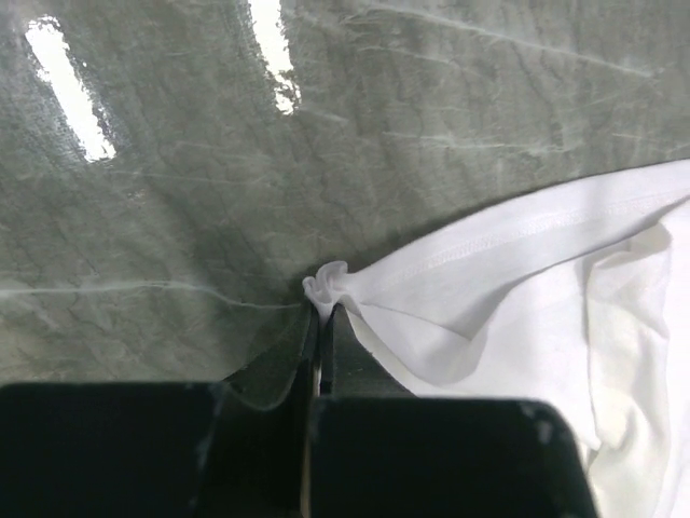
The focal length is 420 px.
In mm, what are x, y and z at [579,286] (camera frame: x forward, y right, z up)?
(196, 111, -12)

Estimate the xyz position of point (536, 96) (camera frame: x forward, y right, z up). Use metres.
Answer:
(0.157, 0.072, 0.062)

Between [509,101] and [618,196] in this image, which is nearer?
[509,101]

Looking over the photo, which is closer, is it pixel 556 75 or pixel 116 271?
pixel 116 271

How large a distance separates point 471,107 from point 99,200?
5.02 inches

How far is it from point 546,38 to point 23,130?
6.69 inches

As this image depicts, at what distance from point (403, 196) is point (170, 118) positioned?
0.269 ft

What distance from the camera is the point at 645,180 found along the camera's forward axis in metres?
0.19

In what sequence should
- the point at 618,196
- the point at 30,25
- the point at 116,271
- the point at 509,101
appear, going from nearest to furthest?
the point at 30,25
the point at 116,271
the point at 509,101
the point at 618,196

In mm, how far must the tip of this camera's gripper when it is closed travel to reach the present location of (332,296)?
7

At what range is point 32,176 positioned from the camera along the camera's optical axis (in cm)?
11.8

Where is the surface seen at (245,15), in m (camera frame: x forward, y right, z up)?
(0.119, -0.028, 0.070)

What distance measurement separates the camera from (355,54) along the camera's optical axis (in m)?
0.13

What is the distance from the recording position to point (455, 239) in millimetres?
168

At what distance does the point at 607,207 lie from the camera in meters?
0.18

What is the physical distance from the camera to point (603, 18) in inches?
6.06

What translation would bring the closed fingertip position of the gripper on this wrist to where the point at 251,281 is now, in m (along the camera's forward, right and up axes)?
(0.001, -0.027, 0.011)

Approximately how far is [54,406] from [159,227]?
4.28 inches

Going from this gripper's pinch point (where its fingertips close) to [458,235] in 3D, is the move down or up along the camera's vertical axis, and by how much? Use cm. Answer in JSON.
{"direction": "up", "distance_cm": 2.8}

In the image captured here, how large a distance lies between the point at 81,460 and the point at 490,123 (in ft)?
0.52

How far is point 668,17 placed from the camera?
0.16 metres

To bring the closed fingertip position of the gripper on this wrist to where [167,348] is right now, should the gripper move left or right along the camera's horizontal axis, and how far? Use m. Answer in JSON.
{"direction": "left", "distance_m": 0.057}

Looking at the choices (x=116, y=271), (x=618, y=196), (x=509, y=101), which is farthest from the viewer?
(x=618, y=196)

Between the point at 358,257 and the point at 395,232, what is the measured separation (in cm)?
1.7

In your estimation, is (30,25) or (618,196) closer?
(30,25)

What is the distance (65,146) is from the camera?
118 mm

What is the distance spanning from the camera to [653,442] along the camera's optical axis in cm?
23.2
